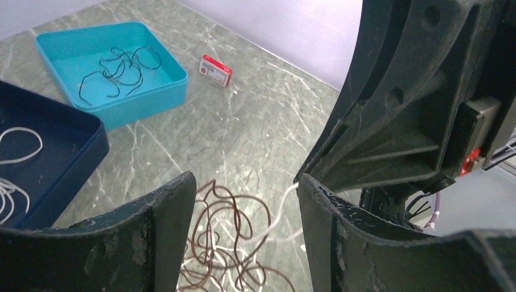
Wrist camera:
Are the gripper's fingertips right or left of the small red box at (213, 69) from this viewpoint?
right
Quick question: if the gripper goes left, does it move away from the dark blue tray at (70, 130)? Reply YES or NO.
NO
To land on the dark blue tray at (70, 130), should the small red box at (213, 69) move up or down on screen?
down
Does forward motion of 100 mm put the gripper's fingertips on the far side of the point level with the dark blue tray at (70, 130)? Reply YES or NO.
NO
